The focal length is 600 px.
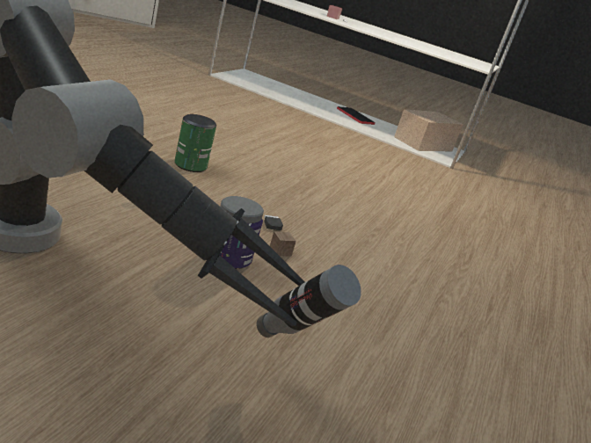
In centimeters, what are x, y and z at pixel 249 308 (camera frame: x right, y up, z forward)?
(-7.0, -13.1, 91.0)

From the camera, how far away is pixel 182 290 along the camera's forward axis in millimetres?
903

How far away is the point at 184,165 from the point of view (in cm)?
130.6

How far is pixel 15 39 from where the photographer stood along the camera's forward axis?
71.1 centimetres

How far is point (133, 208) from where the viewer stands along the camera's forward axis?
1.092 metres

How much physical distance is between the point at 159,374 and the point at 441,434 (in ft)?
1.191

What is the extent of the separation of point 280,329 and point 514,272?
75.2cm

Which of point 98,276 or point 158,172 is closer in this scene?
point 158,172

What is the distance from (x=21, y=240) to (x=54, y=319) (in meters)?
0.160

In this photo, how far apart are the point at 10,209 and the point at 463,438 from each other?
2.287 feet

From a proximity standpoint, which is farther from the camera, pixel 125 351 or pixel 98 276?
pixel 98 276

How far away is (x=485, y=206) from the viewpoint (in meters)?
1.647

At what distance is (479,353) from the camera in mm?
972

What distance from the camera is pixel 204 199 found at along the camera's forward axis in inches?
26.21

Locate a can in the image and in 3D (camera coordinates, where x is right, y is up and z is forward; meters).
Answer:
[195, 142], at (-0.213, 0.168, 1.283)

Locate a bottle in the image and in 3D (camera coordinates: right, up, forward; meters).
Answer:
(313, 301), at (0.020, -0.090, 0.677)

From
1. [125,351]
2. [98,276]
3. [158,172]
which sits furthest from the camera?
[98,276]

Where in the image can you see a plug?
(273,222)

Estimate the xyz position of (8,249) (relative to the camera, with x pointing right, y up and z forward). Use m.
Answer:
(-0.414, -0.040, 0.862)

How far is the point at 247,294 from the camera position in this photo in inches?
26.86
